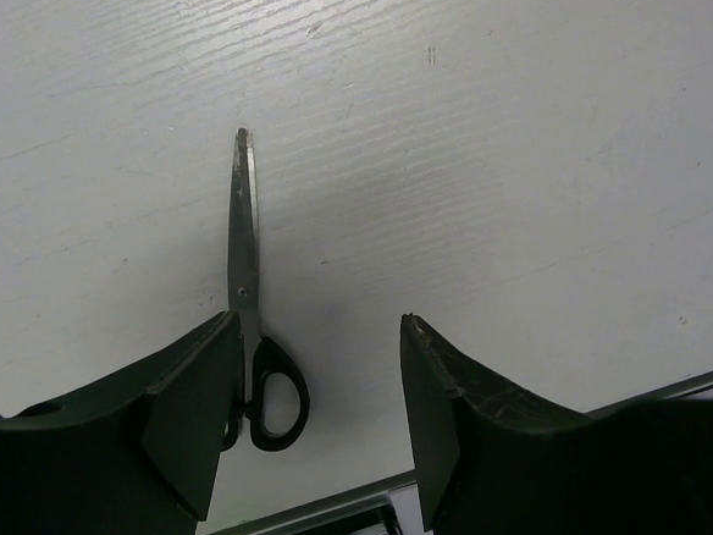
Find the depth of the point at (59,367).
around 22.4 cm
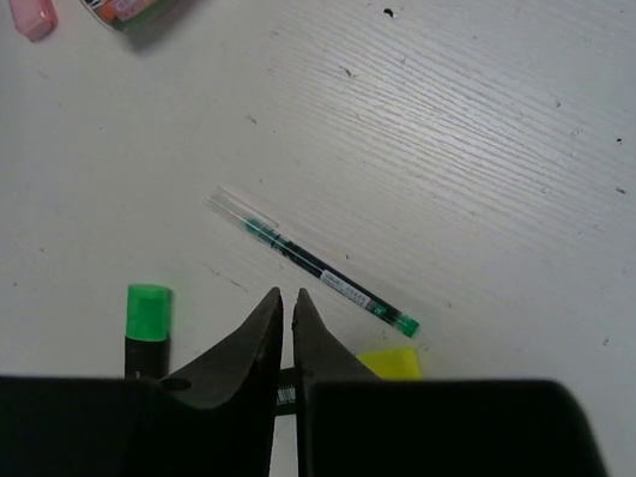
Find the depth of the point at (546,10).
around 23.6 cm
